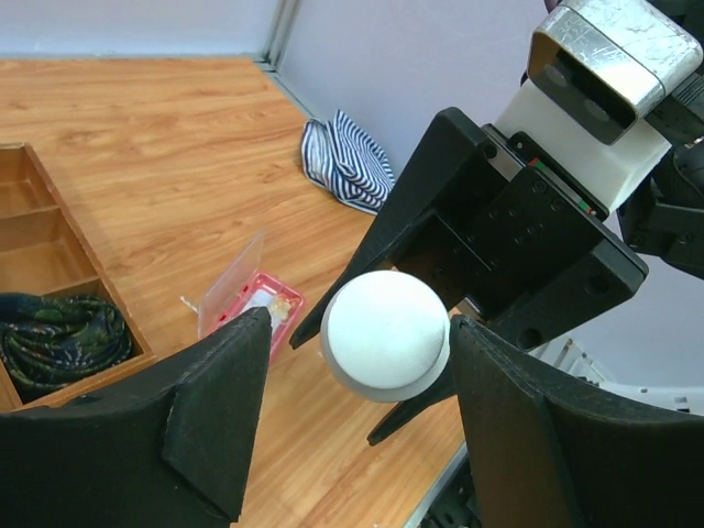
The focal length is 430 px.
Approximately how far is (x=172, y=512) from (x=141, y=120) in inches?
23.68

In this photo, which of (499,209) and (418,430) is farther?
(418,430)

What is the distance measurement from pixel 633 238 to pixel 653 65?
0.133 metres

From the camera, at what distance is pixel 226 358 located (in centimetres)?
10.1

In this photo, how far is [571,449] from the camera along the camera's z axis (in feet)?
0.197

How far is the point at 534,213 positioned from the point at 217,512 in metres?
0.149

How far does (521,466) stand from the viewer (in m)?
0.079

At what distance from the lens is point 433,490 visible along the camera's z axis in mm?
430

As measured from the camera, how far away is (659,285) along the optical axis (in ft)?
1.927

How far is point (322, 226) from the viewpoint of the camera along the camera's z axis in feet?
1.964

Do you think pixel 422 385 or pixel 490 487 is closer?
pixel 490 487

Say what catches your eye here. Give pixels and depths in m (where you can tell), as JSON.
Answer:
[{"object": "striped cloth", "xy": [348, 158], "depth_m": 0.662}, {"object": "cap", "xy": [387, 319], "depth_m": 0.140}, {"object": "pink box", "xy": [246, 303]}]

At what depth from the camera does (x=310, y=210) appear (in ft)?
1.990

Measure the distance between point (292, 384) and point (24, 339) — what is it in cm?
22.5

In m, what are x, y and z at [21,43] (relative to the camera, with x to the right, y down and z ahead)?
(-0.437, -0.291, 0.552)

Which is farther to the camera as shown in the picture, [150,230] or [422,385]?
[150,230]

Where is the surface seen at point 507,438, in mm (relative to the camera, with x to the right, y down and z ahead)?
(30, 35, 87)

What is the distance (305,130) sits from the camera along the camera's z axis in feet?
2.333
